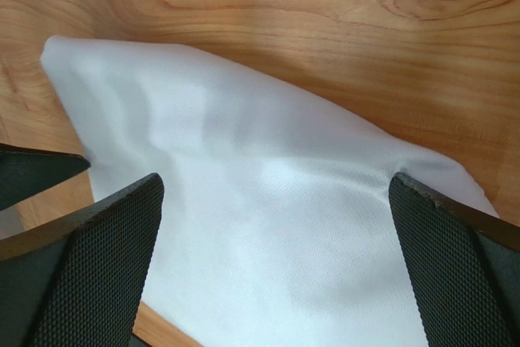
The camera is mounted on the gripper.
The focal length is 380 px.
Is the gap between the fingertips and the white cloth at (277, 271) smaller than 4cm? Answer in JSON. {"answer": false}
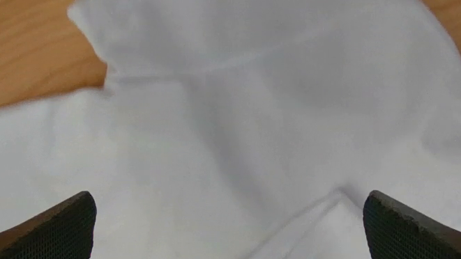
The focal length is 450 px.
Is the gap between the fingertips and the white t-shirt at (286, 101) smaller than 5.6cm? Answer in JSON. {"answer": false}
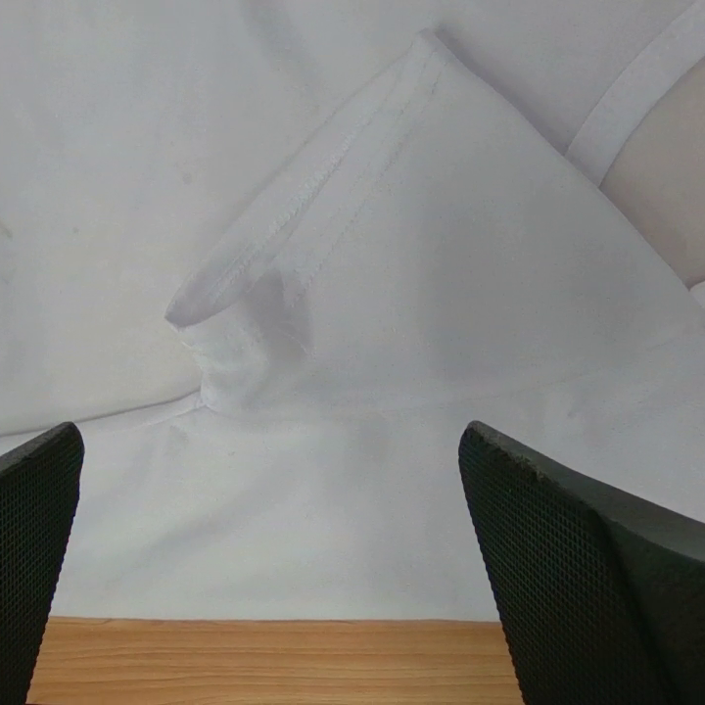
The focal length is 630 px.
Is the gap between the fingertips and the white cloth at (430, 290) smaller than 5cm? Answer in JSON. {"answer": false}
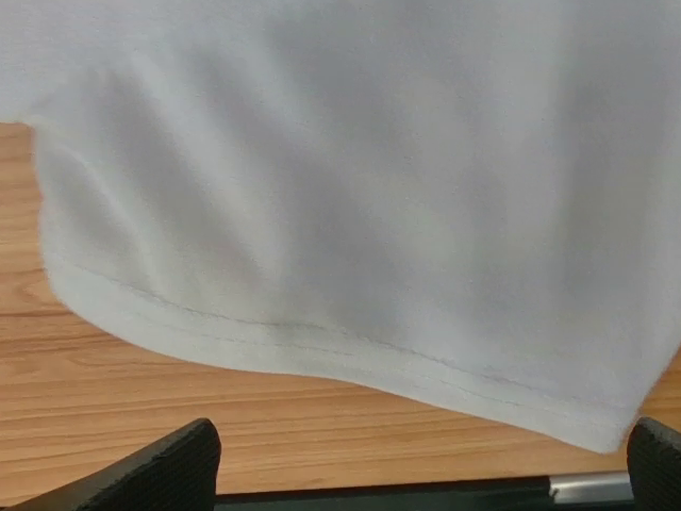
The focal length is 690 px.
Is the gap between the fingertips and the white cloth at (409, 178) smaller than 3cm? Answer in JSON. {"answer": false}
